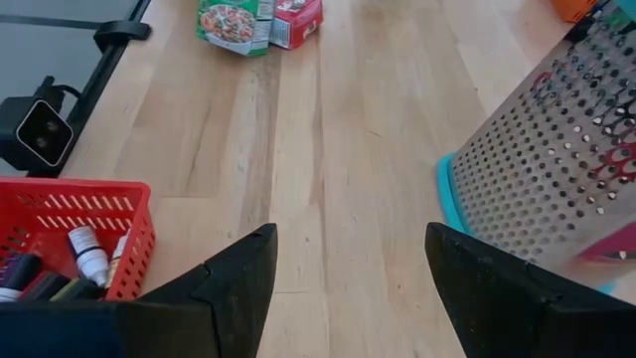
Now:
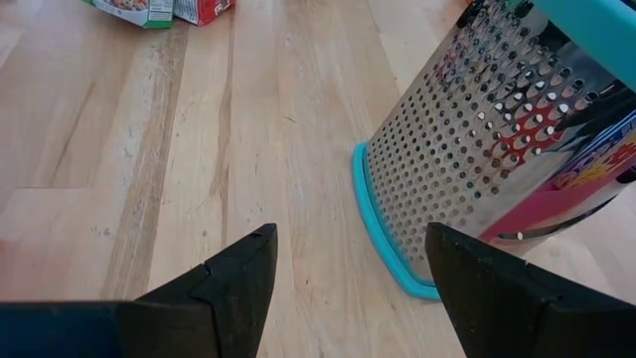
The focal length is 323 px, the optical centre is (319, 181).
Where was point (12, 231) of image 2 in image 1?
[162, 231]
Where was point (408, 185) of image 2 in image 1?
[501, 200]
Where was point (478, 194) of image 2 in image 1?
[581, 213]
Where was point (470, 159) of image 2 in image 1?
[571, 179]
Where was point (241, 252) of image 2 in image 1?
on the gripper
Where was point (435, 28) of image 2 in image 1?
[515, 33]
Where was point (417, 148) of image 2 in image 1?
[511, 165]
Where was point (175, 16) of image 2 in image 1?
[270, 43]
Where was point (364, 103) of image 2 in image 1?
[445, 117]
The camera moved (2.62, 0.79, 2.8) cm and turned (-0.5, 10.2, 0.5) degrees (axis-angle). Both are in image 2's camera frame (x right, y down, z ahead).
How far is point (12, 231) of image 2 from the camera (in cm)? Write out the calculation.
In image 1: (162, 231)
Lens distortion: small
Without the rotation = (162, 231) rotated by (0.5, -10.2, -0.5) degrees = (84, 235)
Shift in x = 84 − 12 = 72 px
Pixels from centre = 84 − 319 = -235 px
Depth = (focal length × move right − pixels from centre × move ahead) / shift = (323 × 2.62 − (-235) × 2.8) / 72 = (846.26 − (-658)) / 72 = 1504.26 / 72 = 20.9 cm
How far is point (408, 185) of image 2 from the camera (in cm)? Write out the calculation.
In image 1: (501, 200)
Lens distortion: small
Without the rotation = (501, 200) rotated by (0.5, -10.2, -0.5) degrees = (432, 195)
Shift in x = 432 − 408 = 24 px
Pixels from centre = 432 − 319 = 113 px
Depth = (focal length × move right − pixels from centre × move ahead) / shift = (323 × 2.62 − 113 × 2.8) / 24 = (846.26 − 316.4) / 24 = 529.86 / 24 = 22.1 cm
